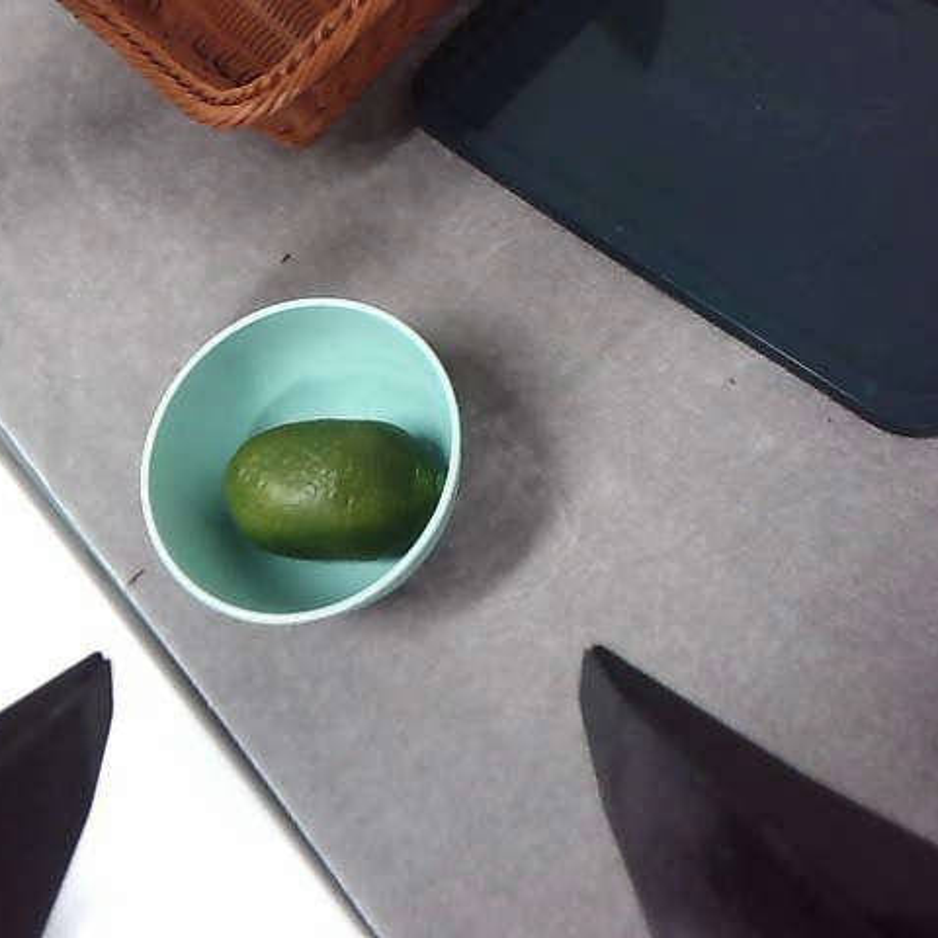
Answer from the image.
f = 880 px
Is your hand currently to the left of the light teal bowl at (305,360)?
No.
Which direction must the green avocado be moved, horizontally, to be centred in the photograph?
Right.
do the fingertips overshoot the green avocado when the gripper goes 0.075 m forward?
No.
